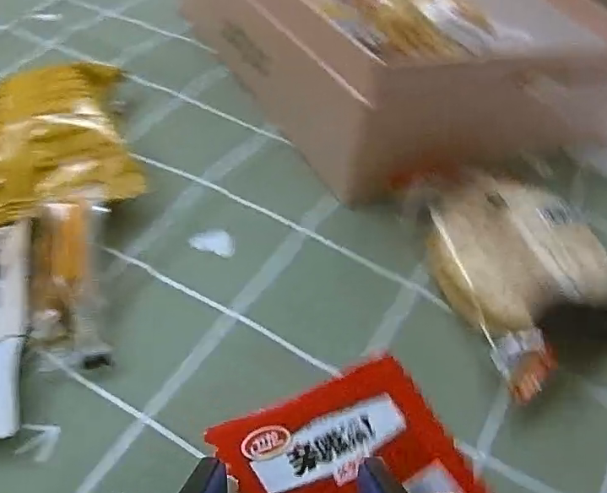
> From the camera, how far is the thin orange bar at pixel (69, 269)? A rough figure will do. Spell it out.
Twenty centimetres.
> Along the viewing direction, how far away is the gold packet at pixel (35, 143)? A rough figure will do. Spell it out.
Twenty-four centimetres.
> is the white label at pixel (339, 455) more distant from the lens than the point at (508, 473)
No.
